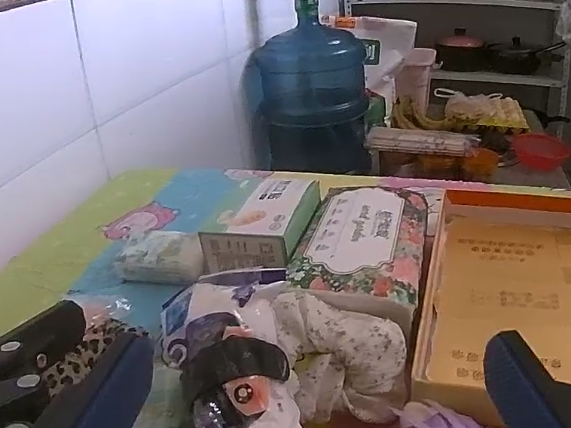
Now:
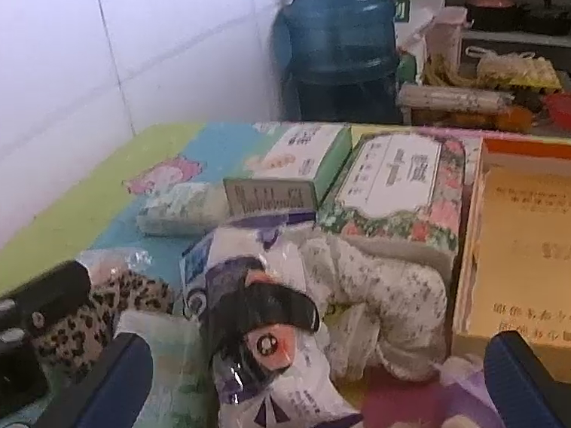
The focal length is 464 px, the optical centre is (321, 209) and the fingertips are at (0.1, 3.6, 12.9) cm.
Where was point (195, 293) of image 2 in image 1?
[176, 344]
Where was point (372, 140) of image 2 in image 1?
[339, 195]
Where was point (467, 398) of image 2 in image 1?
out of view
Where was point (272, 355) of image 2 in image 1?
[248, 403]
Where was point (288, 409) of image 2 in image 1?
out of view
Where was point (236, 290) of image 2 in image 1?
[215, 344]
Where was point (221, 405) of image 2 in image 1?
out of view
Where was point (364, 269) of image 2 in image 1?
[331, 322]
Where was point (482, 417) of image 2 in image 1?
out of view
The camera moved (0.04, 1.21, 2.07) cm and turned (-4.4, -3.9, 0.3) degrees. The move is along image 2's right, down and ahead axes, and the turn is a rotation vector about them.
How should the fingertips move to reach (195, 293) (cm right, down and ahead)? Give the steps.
In image 1: (176, 344)
Lens distortion: too large to triangulate
Estimated depth ≈ 20.5 cm
Right of the camera ≈ -5.8 cm
Down from the camera ≈ 3.9 cm
From the fingertips = (right, down, depth) - fingertips = (-5.8, 3.9, 20.5) - (0.1, 3.6, 12.9) = (-5.9, 0.3, 7.6) cm
Is that point where the fingertips would close? no
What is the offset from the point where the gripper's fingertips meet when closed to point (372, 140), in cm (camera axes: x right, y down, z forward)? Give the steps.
In image 1: (339, 195)
Lens distortion: small
Without the rotation = (339, 195) rotated by (4.4, 3.9, -0.3) degrees = (371, 159)
Parallax in y = 159 - 140 = 19 px
Pixels from centre = 159 - 209 = -50 px
Depth = (focal length * move down - pixels from centre * move ahead) / parallax = (464 * 1.21 - (-50) * 2.07) / 19 = (561.44 - (-103.5)) / 19 = 664.94 / 19 = 35.0 cm
Right of the camera = (x - centre x) * depth / focal length = (372 - 321) * 35.0 / 464 = 3.8 cm
Down from the camera = (y - centre y) * depth / focal length = (140 - 209) * 35.0 / 464 = -5.2 cm
From the fingertips = (right, down, depth) - fingertips = (3.8, -5.2, 35.0) - (0.1, 3.6, 12.9) = (3.7, -8.8, 22.1) cm
Is that point where the fingertips would close? no
